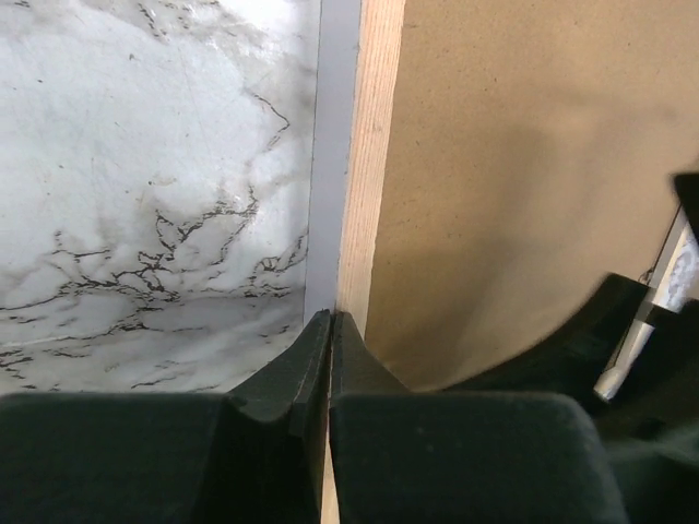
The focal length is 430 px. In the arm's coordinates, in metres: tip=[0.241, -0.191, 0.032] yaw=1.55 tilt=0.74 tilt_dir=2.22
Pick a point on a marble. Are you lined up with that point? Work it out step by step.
Marble: at (156, 117)
Where the gripper would land if it went straight down: (311, 303)
Gap right in the image ~ -0.041 m
Gap up in the image ~ 0.069 m
Image right, in the arm's axes = (cos(yaw), sin(yaw)) = (cos(1.55), sin(1.55)) = (0.021, 1.000)
Image up, in the arm's axes = (-sin(yaw), cos(yaw)) = (-1.000, 0.021)
Move = gap right * image right + gap up * image up = -0.041 * (0.021, 1.000) + 0.069 * (-1.000, 0.021) = (-0.070, -0.040) m
Target = tip + move = (0.241, -0.191) + (-0.070, -0.040) = (0.171, -0.231) m
Distance to move = sqrt((-0.070)**2 + (-0.040)**2) = 0.081 m
Lined up (within 0.02 m)? 0.081 >= 0.02, so no
